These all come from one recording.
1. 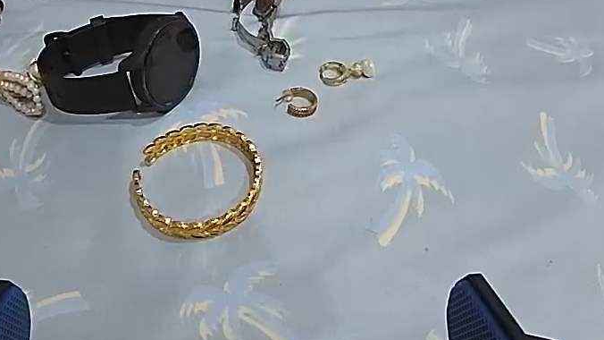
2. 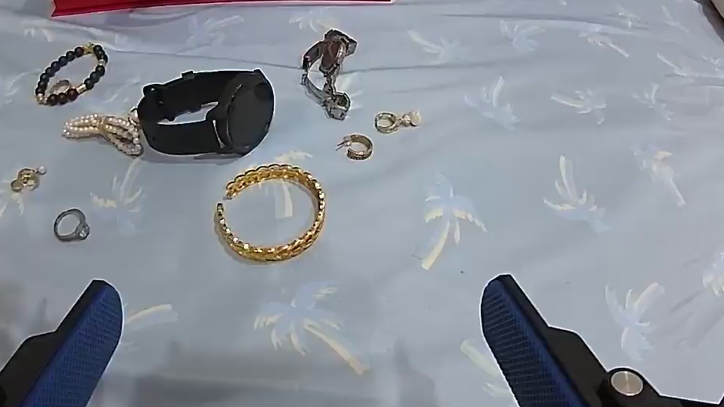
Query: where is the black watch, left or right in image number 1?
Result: Left
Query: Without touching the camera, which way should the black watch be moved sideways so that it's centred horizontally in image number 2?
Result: Right
